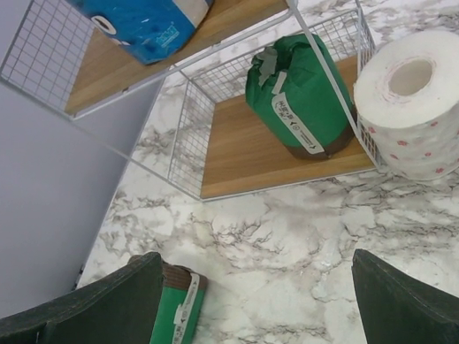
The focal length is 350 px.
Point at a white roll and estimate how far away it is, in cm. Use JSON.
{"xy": [416, 95], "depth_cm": 32.1}
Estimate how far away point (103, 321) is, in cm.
9.6
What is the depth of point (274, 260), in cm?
47.7
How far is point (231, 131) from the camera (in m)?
0.594
